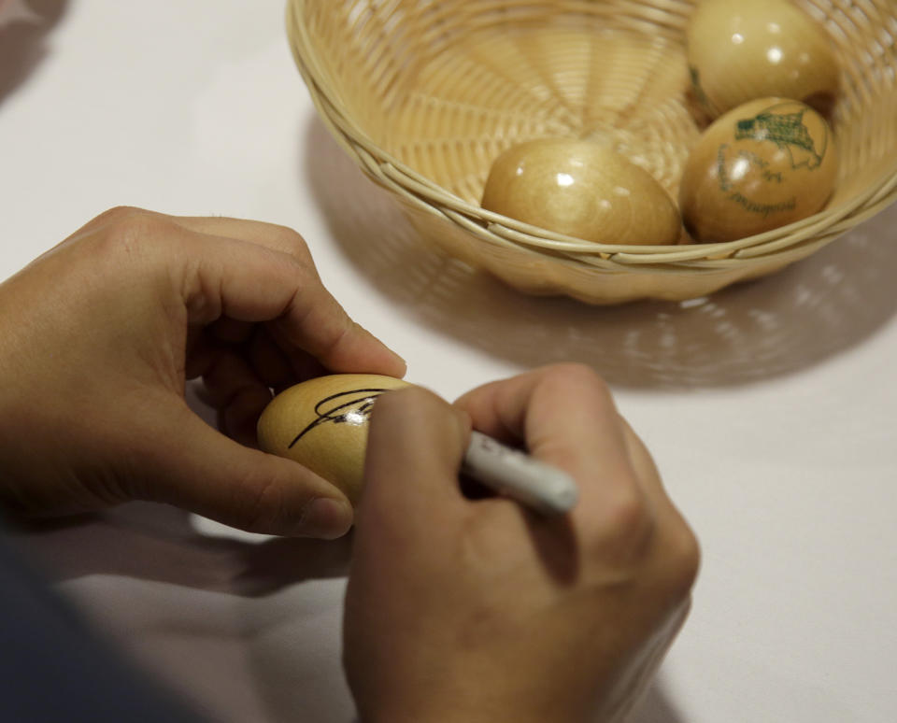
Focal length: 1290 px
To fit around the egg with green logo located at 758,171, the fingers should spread 4.1 cm.
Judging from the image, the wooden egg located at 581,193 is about 6.4 cm long.
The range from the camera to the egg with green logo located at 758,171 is 42.0 cm.
